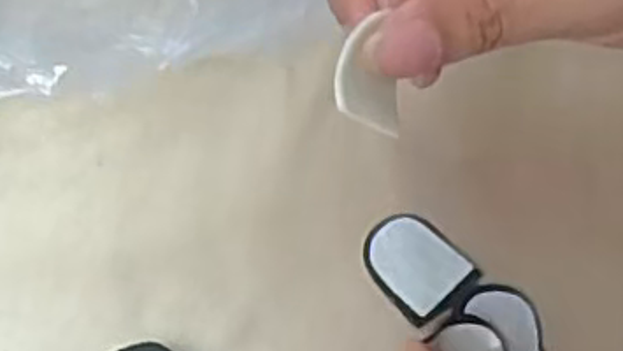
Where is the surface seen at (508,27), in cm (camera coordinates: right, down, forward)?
(4.6, -3.5, 24.2)

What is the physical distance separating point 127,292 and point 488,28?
148 mm

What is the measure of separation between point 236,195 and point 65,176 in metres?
0.058

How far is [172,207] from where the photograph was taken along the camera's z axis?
0.334m

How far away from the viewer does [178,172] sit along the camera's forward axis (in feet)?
1.110

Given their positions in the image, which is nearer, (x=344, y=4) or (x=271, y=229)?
(x=344, y=4)

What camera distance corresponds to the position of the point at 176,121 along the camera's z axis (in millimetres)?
344

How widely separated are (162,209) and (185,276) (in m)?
0.025

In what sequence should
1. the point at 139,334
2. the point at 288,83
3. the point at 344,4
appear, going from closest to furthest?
the point at 344,4, the point at 139,334, the point at 288,83

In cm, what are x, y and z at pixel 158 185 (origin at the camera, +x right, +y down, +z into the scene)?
(-5.1, 0.3, 33.7)

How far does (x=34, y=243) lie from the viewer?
325 mm

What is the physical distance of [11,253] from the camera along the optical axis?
323 mm

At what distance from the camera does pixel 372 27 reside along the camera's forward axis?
237mm

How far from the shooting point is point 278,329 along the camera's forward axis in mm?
320

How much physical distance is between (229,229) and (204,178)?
20 mm

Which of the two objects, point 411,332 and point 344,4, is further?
point 411,332

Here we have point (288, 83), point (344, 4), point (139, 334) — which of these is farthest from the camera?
point (288, 83)

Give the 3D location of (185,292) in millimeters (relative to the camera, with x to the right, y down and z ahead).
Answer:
(-41, 38, 322)

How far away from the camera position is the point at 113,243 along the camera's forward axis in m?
0.328

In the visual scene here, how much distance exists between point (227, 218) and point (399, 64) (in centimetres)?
11.2

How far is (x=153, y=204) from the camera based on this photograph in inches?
13.15

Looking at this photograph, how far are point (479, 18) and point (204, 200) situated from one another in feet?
0.427
